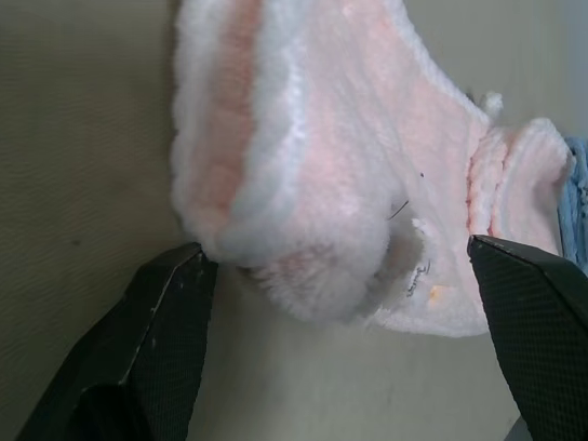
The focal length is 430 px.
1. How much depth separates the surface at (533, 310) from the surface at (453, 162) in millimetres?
112
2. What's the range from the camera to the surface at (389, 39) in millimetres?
148
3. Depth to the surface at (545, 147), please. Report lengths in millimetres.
232
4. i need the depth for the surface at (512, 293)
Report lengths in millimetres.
83
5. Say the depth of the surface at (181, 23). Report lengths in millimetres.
91
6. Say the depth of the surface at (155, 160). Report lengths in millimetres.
88
